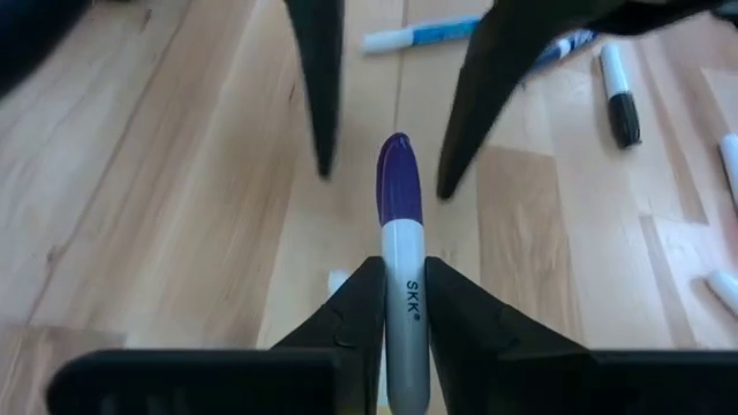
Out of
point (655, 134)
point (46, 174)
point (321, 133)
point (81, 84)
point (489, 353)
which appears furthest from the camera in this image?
point (655, 134)

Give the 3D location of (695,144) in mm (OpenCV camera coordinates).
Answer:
(199, -41, 227)

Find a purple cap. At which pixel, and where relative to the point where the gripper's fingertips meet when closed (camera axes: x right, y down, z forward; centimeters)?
(399, 185), offset (-0.2, -2.7, 0.3)

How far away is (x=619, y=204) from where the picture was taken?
0.638 ft

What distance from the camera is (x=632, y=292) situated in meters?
0.172

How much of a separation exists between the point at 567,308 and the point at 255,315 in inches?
5.17

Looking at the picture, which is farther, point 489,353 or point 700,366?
point 489,353

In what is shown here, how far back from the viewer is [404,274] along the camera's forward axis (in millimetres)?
97

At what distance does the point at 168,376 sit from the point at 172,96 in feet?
0.572

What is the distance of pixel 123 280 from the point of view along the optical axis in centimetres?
13.6

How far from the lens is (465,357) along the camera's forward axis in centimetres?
7.1

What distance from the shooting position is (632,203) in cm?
19.6

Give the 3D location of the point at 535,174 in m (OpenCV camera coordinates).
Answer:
(0.085, -0.019, 0.193)

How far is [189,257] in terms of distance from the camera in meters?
0.144

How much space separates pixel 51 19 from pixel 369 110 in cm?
16.4

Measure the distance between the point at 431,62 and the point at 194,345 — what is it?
18.8 centimetres

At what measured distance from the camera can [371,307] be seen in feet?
0.242

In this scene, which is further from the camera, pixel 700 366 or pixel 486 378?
pixel 486 378
